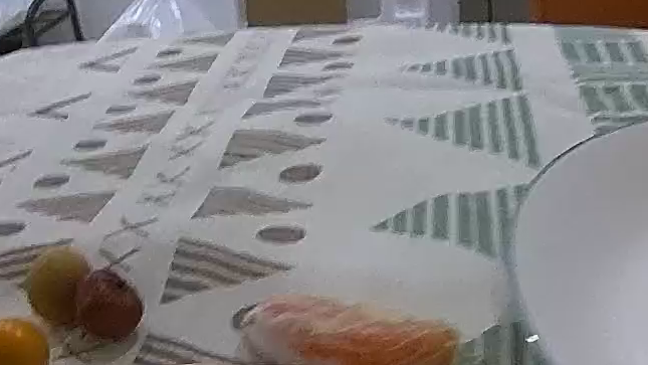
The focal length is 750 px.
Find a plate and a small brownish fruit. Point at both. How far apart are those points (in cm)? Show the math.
Plate: pixel (628, 228), depth: about 24.1 cm
Small brownish fruit: pixel (109, 306), depth: about 25.5 cm
Gap across the image: about 18.3 cm
Depth gap = 25.5 - 24.1 = 1.4 cm
Distance = sqrt(gap across the image^2 + depth gap^2) = sqrt(18.3^2 + 1.4^2) = 18.4 cm
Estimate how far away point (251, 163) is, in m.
0.348
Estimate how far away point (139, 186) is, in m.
0.347
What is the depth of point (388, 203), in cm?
30.2
